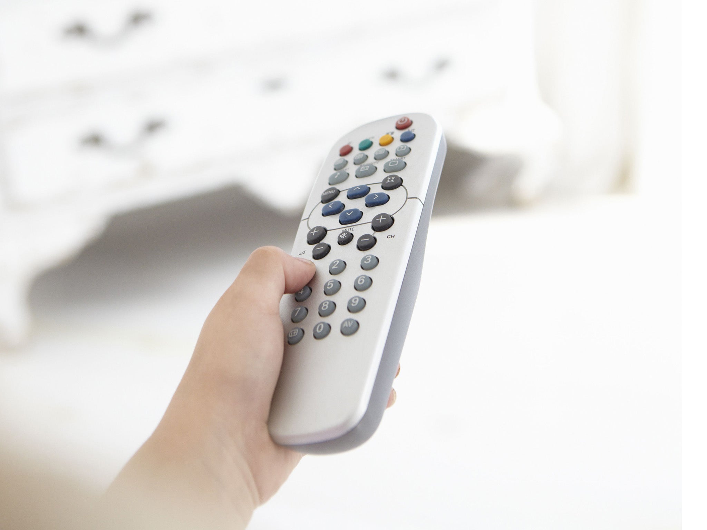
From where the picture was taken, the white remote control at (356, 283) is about 49.0 centimetres away.
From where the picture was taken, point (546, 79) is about 122.3 centimetres away.
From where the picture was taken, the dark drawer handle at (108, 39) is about 93.0 centimetres away.
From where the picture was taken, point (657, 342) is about 82.9 centimetres away.
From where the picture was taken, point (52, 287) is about 112.9 centimetres away.
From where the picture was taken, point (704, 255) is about 93.7 centimetres away.
